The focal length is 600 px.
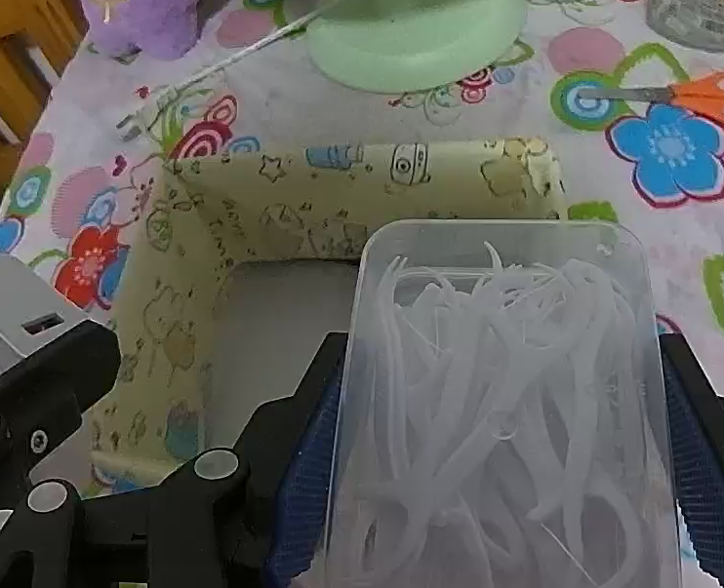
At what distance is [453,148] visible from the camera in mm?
252

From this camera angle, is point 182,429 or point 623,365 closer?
point 623,365

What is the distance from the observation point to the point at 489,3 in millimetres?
403

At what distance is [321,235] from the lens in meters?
0.312

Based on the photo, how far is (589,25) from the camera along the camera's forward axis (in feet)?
1.310

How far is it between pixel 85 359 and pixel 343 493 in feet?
0.230

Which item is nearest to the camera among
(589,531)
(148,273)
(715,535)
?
(715,535)

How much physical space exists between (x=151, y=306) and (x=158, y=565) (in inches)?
8.90

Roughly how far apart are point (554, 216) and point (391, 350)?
5.60 inches

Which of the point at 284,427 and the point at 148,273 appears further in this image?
the point at 148,273

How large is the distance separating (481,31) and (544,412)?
36.6 centimetres

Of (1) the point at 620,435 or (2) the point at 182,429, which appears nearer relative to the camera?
(1) the point at 620,435

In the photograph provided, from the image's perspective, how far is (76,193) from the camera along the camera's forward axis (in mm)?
439

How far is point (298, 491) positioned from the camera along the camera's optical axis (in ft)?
0.278

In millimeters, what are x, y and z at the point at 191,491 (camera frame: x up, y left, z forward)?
(-28, 25, 79)

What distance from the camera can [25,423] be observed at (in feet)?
0.356

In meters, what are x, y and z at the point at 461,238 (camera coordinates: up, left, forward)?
(0.012, -0.021, 0.125)

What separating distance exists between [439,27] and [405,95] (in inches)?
2.24

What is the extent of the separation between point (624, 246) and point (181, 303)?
0.778 ft

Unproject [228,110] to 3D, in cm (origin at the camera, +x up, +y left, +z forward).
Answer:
(13.5, 10.6, 43.9)

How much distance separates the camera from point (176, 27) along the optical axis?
46.6 centimetres

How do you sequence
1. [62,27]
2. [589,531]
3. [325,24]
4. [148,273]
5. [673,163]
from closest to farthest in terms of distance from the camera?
[589,531], [148,273], [673,163], [325,24], [62,27]

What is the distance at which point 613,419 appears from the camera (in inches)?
3.86
